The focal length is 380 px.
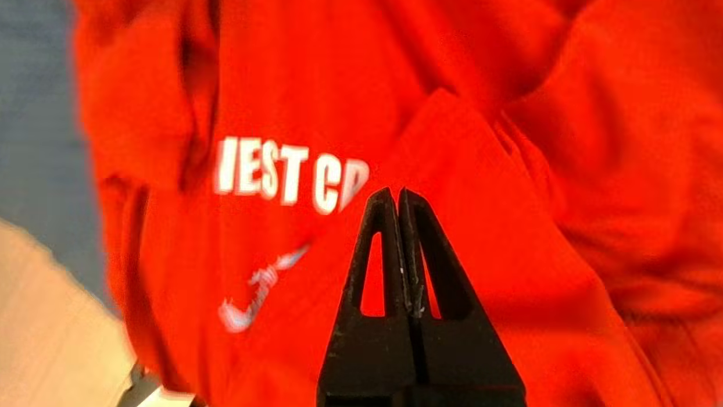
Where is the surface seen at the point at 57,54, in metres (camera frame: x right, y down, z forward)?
(-0.170, -0.083, 0.209)

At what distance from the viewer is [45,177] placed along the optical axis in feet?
0.741

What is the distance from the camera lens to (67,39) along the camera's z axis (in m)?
0.207

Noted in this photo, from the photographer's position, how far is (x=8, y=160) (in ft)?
0.747

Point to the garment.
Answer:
(515,253)

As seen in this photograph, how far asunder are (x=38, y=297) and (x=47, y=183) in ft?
3.678

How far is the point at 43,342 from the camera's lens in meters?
1.049

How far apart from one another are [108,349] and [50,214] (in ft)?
3.255

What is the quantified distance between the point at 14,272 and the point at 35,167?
116.6cm

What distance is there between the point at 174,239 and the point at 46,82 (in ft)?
0.378

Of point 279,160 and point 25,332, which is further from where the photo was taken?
point 25,332

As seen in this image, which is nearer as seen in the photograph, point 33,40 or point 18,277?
point 33,40

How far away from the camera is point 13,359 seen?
1.069 m

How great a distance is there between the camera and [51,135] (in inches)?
8.64

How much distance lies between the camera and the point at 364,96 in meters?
0.182

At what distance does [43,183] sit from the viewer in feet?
0.745

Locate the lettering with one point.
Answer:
(291,174)

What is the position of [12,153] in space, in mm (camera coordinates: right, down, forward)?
(-210, -30, 226)
